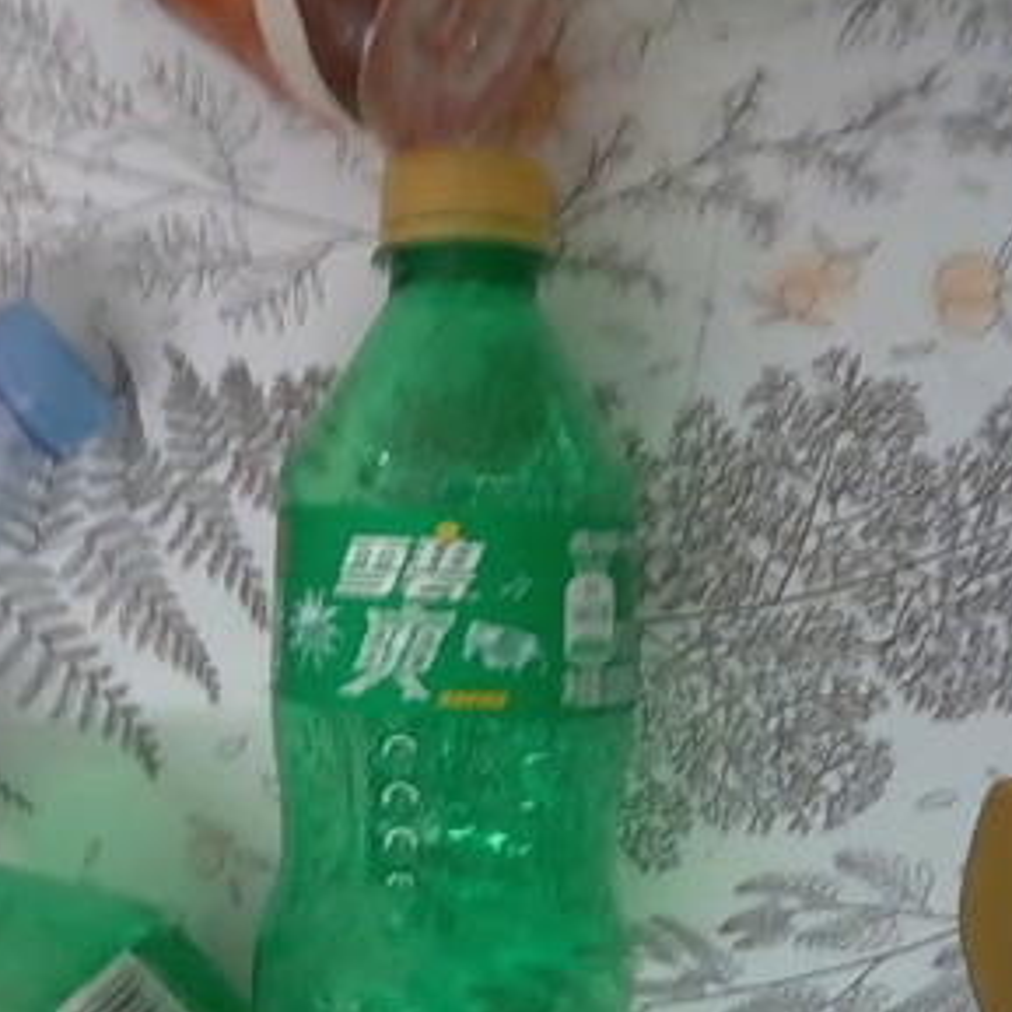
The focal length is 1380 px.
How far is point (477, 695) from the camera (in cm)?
20.6
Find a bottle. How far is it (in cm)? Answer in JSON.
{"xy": [442, 985], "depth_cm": 20.7}
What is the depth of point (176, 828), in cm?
27.5
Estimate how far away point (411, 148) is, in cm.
24.6
